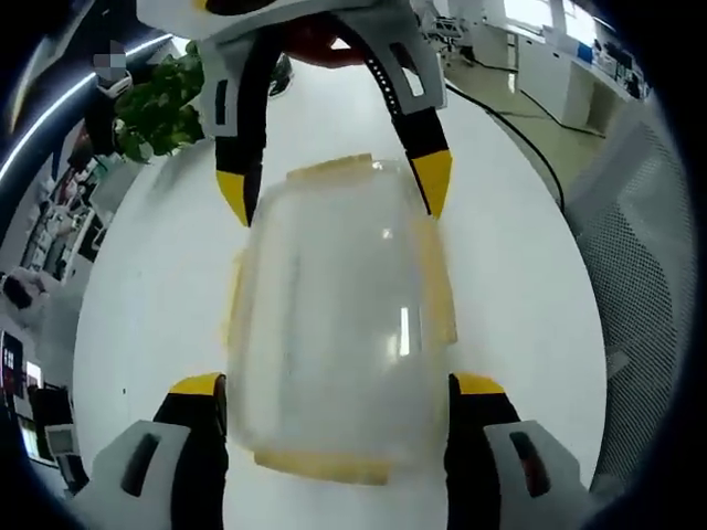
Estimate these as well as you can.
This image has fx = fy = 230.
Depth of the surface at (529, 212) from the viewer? 6.5 in
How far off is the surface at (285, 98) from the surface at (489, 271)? 21.9 in
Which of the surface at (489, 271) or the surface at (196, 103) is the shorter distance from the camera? the surface at (489, 271)
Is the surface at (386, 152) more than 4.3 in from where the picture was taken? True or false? true
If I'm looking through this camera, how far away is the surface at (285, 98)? 17.2 in
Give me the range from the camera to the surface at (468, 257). 6.6 in
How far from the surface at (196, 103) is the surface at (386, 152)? 18.2 in
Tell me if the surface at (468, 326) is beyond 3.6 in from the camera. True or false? true
